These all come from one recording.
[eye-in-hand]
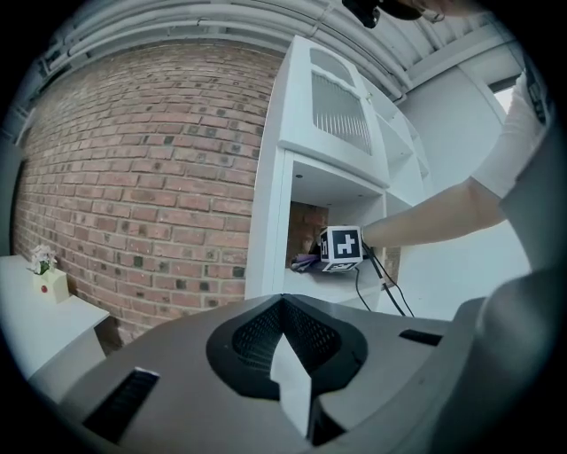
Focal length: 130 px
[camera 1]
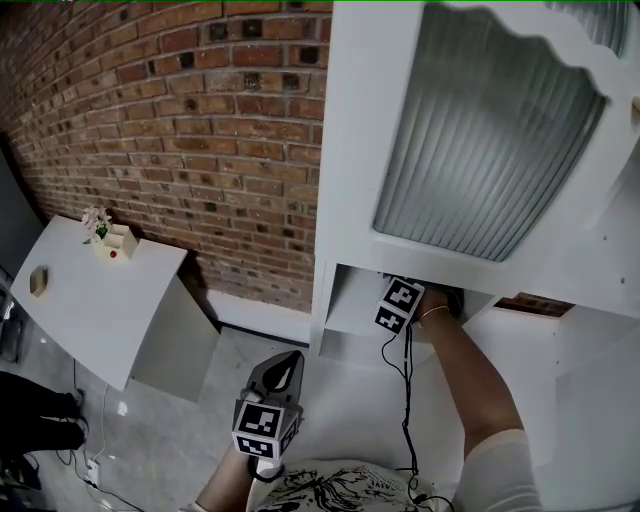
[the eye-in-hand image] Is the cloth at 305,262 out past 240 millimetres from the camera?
yes
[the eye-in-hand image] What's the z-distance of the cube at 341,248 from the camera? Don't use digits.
two hundred twenty-five millimetres
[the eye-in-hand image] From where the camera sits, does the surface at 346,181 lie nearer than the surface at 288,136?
no
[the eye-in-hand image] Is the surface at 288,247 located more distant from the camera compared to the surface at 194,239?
yes
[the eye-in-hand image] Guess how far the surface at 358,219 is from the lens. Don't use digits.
three hundred sixty-five millimetres
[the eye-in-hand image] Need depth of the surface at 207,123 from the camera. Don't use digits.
four hundred twenty-nine millimetres
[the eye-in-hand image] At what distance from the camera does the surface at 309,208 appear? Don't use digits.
five hundred seventy-seven millimetres
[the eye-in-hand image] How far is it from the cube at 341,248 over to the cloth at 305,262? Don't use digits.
one hundred sixty-four millimetres
